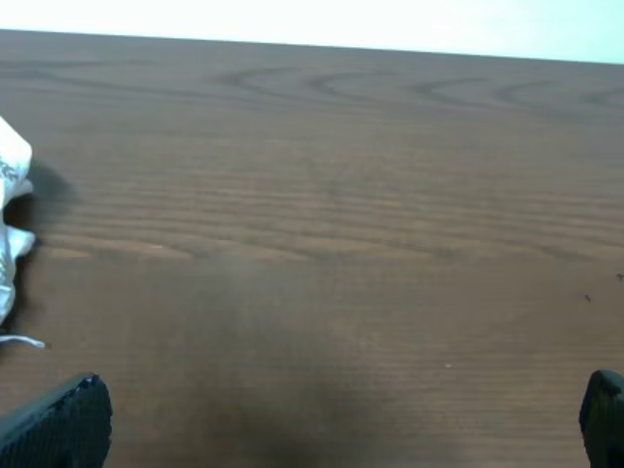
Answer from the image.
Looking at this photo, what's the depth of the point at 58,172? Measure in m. Approximately 0.379 metres.
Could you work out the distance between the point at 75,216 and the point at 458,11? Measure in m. I'd say 0.472 metres.
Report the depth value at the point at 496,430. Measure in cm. About 24.8 centimetres from the camera.
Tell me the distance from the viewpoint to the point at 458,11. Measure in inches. Close to 22.4 inches.
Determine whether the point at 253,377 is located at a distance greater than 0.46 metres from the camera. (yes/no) no
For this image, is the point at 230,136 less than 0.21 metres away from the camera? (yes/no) no
